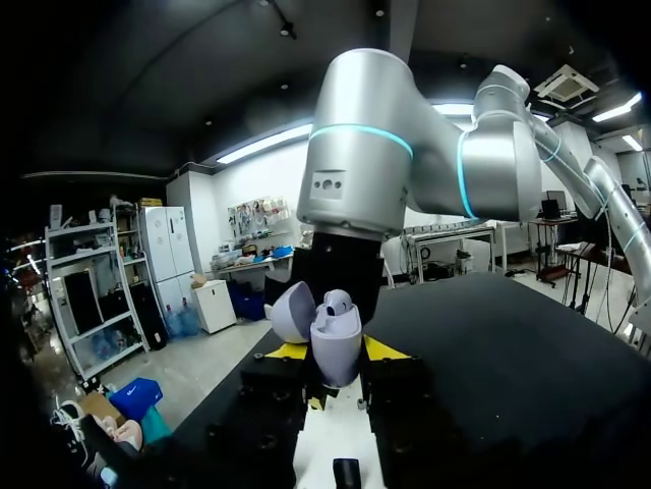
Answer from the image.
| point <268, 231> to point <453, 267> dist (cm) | 279 |
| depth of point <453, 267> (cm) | 262 |
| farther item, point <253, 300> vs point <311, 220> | point <253, 300> |
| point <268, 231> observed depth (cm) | 325 |
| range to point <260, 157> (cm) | 320 |
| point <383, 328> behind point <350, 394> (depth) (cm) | 19 |
